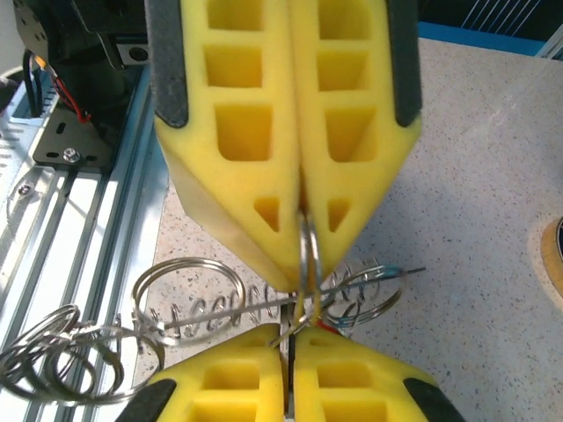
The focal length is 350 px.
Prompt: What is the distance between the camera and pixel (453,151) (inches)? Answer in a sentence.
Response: It's 17.5 inches away.

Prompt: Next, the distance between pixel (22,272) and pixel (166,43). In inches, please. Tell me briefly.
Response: Best guess: 11.4 inches.

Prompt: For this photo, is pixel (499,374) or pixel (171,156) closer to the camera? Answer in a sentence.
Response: Pixel (171,156) is closest.

